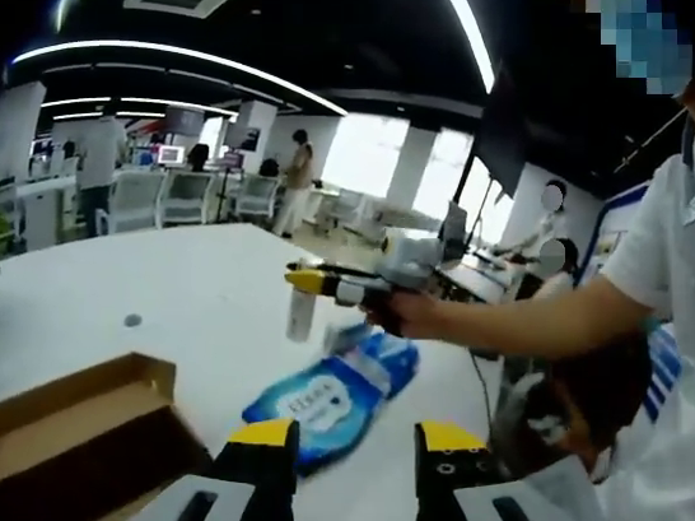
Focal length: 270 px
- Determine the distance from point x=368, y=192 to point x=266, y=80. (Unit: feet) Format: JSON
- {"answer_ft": 10.2}
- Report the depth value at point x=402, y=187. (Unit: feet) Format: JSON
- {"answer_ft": 15.5}
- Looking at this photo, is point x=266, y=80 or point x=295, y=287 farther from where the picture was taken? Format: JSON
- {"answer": "point x=266, y=80"}
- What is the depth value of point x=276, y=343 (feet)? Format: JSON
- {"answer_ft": 1.5}
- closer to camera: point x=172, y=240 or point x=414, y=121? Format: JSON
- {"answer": "point x=172, y=240"}
